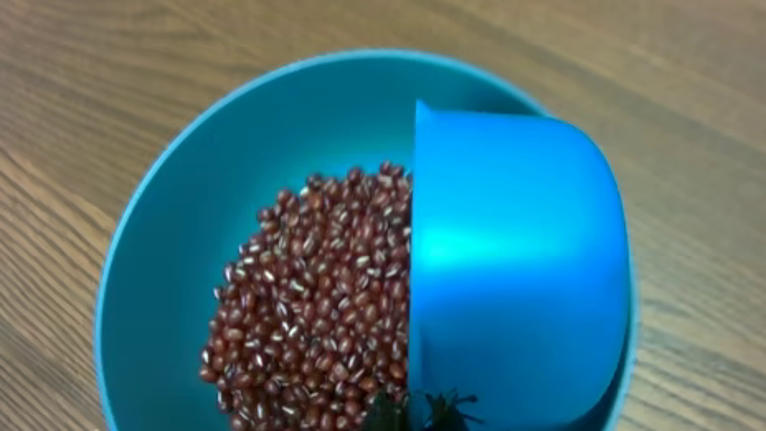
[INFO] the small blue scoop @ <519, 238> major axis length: 0.072 m
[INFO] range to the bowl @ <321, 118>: 0.206 m
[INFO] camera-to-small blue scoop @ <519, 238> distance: 0.106 m
